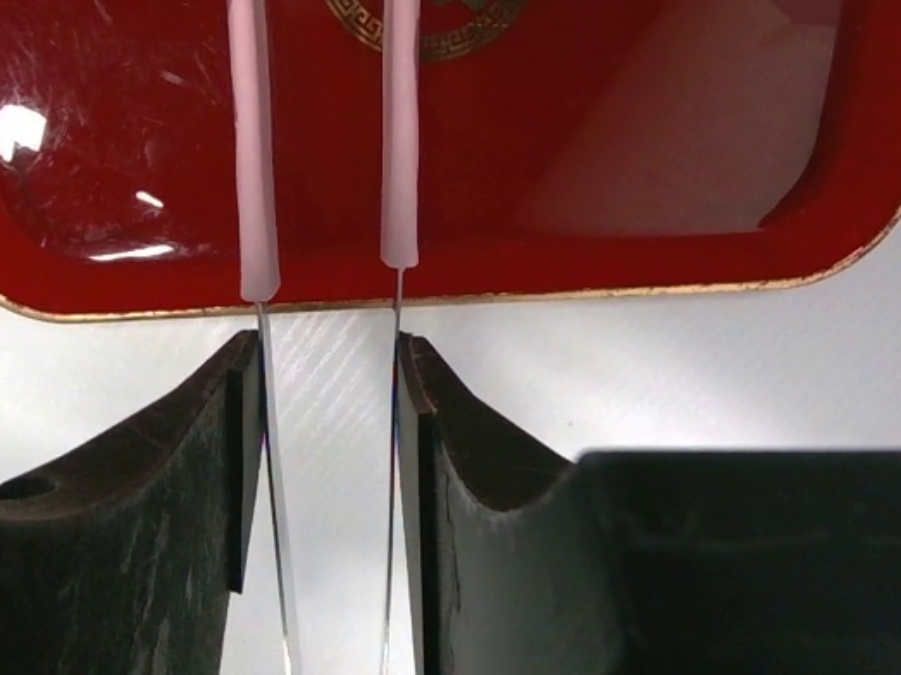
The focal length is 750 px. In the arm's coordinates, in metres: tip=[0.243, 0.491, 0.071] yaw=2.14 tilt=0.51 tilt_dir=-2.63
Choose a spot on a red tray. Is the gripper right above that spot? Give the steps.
Red tray: at (695, 2)
Spot straight below the gripper: (334, 259)
Gap right in the image ~ 0.090 m
Gap up in the image ~ 0.065 m
Image right, in the arm's axes = (cos(yaw), sin(yaw)) = (cos(2.14), sin(2.14)) = (-0.539, 0.842)
Image up, in the arm's axes = (-sin(yaw), cos(yaw)) = (-0.842, -0.539)
Move = gap right * image right + gap up * image up = 0.090 * (-0.539, 0.842) + 0.065 * (-0.842, -0.539) = (-0.103, 0.041) m
New position = tip + move = (0.243, 0.491) + (-0.103, 0.041) = (0.140, 0.532) m
Distance to move = sqrt((-0.103)**2 + 0.041**2) = 0.111 m
Lined up (within 0.02 m)? 0.111 >= 0.02, so no
